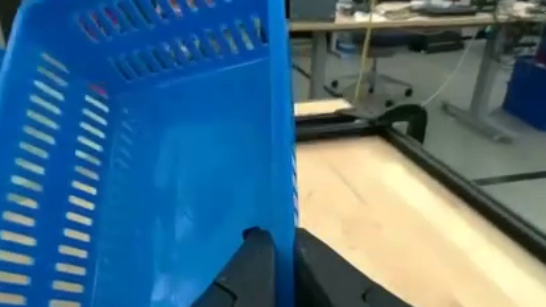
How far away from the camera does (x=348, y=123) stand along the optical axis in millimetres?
718

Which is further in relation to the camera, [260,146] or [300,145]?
[300,145]

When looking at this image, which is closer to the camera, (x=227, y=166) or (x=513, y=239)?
(x=227, y=166)

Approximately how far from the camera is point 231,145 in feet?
0.69

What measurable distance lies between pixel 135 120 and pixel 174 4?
6.7 cm

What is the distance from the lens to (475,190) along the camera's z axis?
0.53 m

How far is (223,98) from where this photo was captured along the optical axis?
22.7cm

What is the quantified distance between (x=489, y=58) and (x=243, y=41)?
3.06 metres

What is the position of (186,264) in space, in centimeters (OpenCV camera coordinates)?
(-3.9, 5.0, 18.7)

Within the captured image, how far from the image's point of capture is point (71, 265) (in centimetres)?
19.0

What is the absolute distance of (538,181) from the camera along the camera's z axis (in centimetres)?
238.2

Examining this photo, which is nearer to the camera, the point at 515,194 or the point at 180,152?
the point at 180,152

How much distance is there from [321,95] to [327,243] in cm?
246.0

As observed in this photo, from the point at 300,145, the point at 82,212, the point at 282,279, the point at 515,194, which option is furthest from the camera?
the point at 515,194

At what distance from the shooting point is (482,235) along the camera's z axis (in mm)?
473

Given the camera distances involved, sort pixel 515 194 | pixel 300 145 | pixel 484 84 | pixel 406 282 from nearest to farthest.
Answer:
pixel 406 282
pixel 300 145
pixel 515 194
pixel 484 84

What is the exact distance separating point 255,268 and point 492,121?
3360 millimetres

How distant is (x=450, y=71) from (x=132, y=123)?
4334 millimetres

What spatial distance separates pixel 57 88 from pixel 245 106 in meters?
0.10

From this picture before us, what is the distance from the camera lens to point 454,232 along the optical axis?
0.48 meters

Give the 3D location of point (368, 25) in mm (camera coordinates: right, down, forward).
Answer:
(466, -632, 2188)

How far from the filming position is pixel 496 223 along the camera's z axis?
48.6 centimetres

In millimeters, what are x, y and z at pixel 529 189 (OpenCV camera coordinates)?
(1319, 188, 2305)
